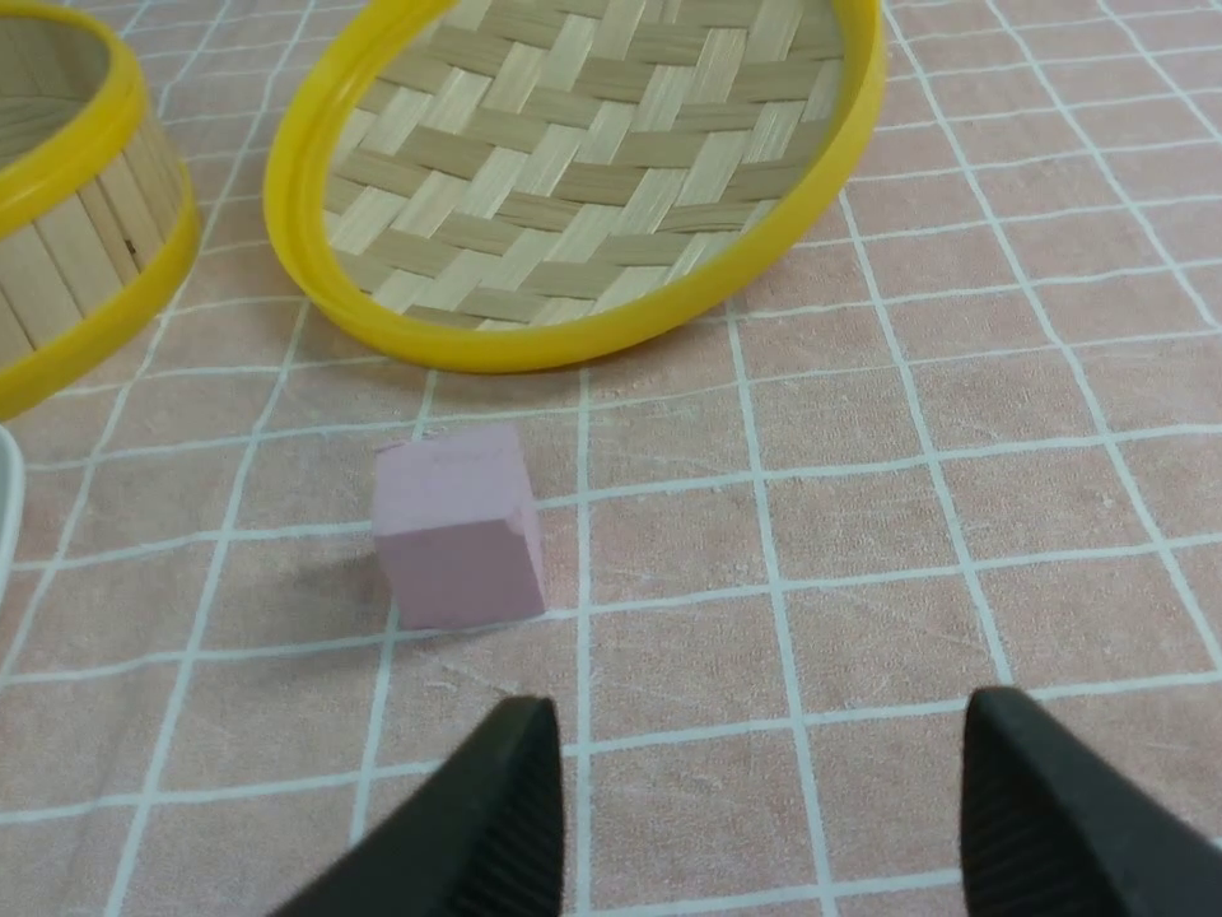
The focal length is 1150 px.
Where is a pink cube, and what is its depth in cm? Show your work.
Position in the image: (456, 530)
Edges: (435, 437), (478, 627)
Size in the image = sqrt((478 - 435)^2 + (627 - 437)^2) = 195 px
Actual size: about 4.9 cm
Depth = focal length * actual size / size in the image = 1150 * 4.9 / 195 = 28.9 cm
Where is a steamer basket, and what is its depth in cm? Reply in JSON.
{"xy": [10, 275], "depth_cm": 35.5}
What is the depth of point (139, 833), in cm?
25.1
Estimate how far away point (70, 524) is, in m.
0.328
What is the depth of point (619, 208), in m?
0.396
